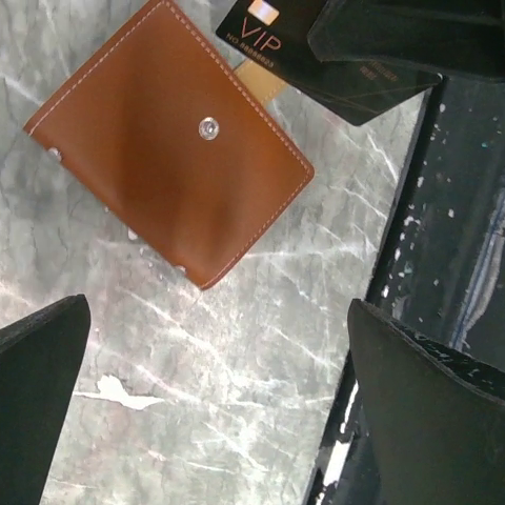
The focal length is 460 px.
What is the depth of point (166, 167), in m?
0.196
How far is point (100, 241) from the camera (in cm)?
20.9
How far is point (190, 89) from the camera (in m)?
0.191
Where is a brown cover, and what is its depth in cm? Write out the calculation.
Location: (198, 192)
Edge pixels: (90, 58), (267, 226)
Size in the image = √((267 − 90)² + (226 − 58)²) = 244 px
Real size ≈ 10.4 cm
Distance = focal length × real size ÷ size in the image = 460 × 10.4 ÷ 244 = 19.6 cm
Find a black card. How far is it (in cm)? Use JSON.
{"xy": [359, 88], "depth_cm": 20.1}
